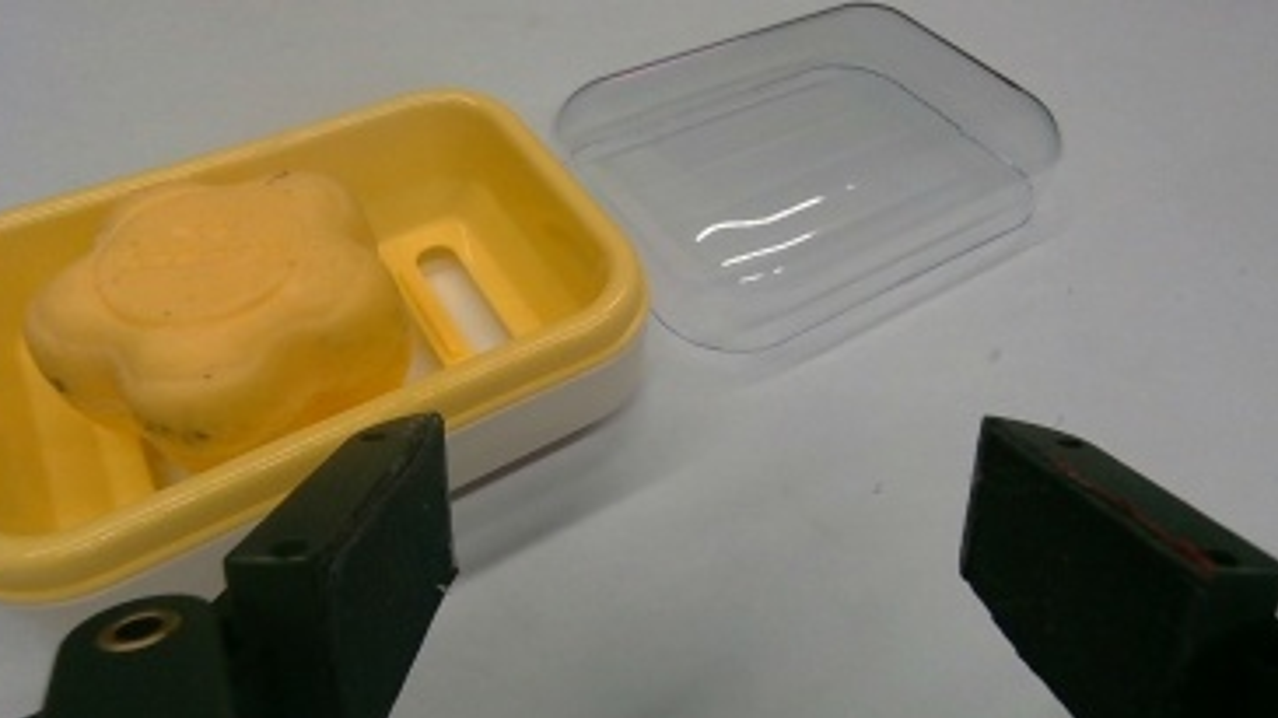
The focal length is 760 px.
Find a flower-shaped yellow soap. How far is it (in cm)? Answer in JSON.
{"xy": [218, 330], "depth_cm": 12.8}
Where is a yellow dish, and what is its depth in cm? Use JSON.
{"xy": [19, 495], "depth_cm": 13.2}
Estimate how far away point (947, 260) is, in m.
0.210
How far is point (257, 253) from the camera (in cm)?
13.8
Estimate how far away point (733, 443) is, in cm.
17.2
